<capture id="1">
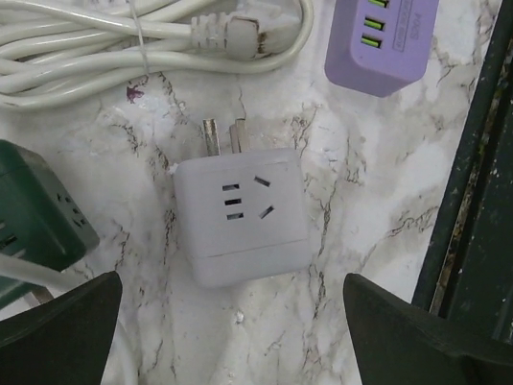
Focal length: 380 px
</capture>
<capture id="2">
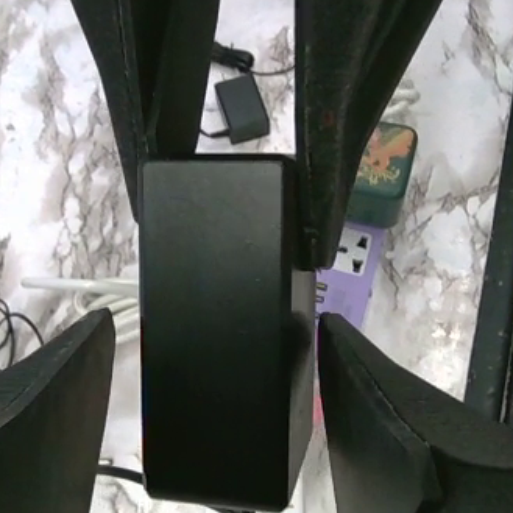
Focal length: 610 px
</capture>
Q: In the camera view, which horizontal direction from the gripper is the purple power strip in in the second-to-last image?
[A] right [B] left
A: [A] right
